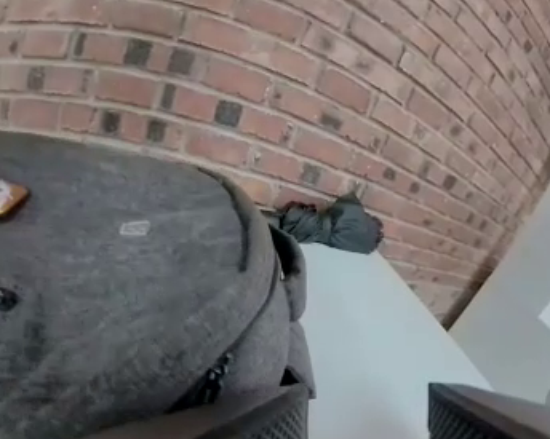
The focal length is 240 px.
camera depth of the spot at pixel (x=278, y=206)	509 millimetres
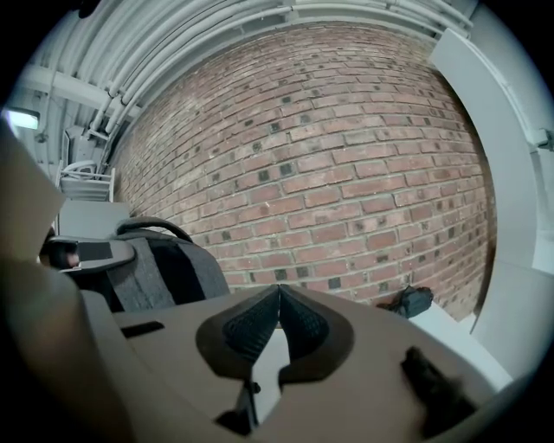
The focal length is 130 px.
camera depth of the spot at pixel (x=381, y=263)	363 millimetres
